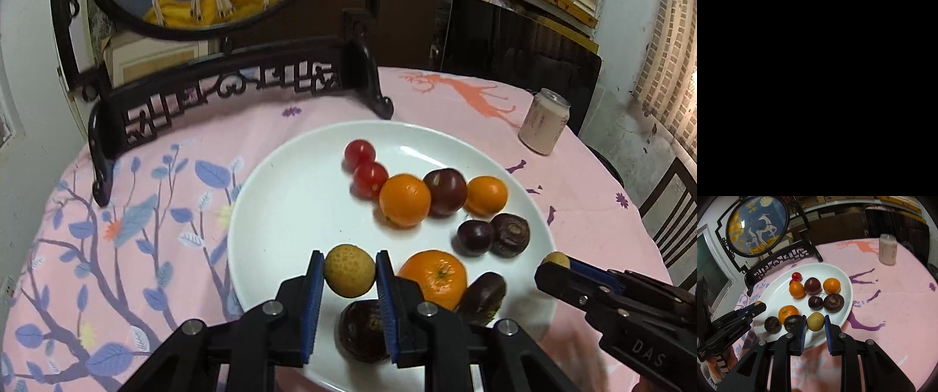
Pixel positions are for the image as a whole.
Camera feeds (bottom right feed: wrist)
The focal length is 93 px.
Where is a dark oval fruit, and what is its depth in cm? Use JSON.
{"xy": [792, 321], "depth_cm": 14.5}
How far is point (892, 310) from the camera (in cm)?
13.6
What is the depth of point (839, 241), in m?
0.426
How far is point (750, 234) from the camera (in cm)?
25.0
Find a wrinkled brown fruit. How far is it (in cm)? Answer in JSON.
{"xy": [833, 303], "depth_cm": 16.7}
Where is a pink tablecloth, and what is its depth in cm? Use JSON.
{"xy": [893, 301], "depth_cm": 14.6}
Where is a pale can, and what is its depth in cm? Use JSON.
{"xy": [887, 249], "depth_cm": 18.3}
